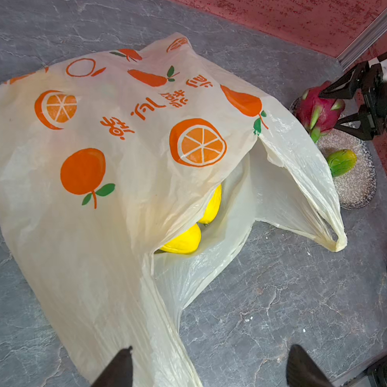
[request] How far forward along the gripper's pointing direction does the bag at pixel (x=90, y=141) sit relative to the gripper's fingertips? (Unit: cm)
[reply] The bag at pixel (x=90, y=141): 17.4 cm.
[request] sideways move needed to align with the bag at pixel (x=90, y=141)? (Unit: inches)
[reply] 4.2 in left to line up with the bag at pixel (x=90, y=141).
